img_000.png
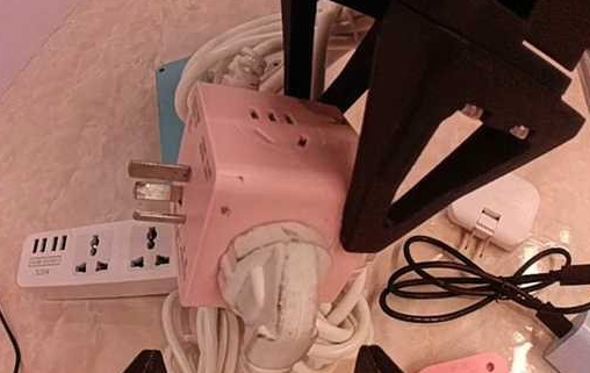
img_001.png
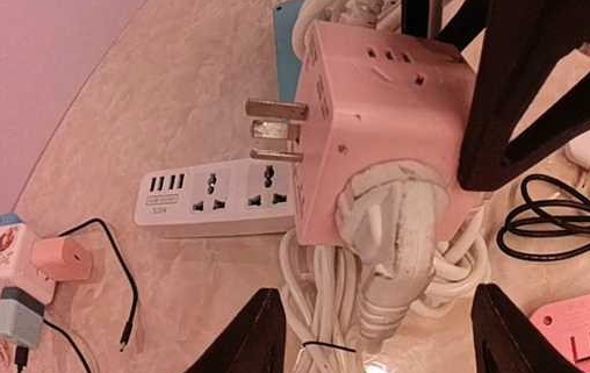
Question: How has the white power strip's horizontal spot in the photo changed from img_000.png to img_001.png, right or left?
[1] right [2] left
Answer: 1

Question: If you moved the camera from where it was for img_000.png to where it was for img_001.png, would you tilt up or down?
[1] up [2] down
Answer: 2

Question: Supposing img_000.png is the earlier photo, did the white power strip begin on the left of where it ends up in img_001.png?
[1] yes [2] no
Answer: 1

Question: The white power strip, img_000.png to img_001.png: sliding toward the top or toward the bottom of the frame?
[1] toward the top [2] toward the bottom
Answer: 1

